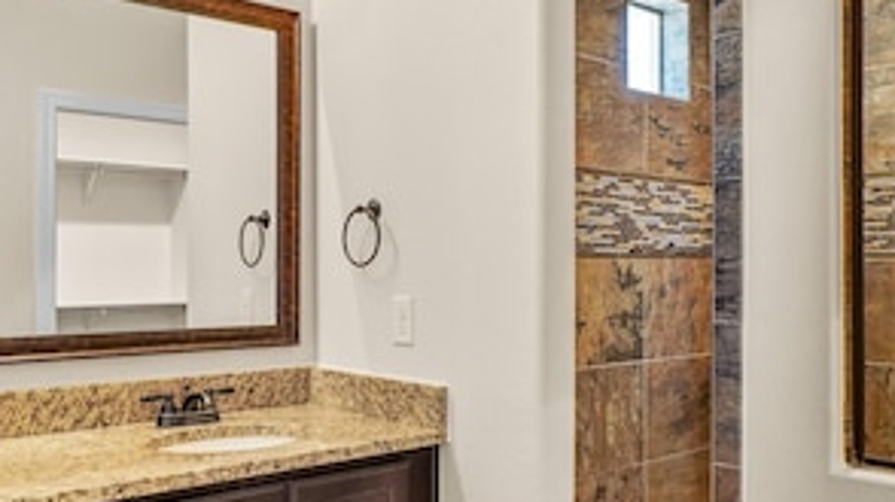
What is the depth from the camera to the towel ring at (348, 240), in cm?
249.4
